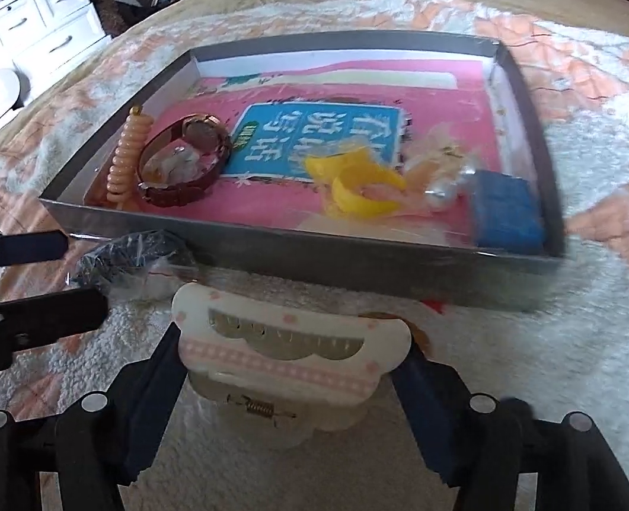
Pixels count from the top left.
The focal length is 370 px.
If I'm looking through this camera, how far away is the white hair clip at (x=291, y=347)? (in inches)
It's roughly 4.0 in from the lens.
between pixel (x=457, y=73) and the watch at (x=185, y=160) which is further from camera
That would be pixel (x=457, y=73).
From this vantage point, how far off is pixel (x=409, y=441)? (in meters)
About 0.116 m.
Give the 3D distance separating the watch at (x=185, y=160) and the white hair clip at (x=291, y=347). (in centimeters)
About 16.0 cm.
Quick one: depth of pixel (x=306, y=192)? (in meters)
The camera is 0.205 m from pixel (x=306, y=192).
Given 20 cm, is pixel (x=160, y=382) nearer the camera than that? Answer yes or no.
yes
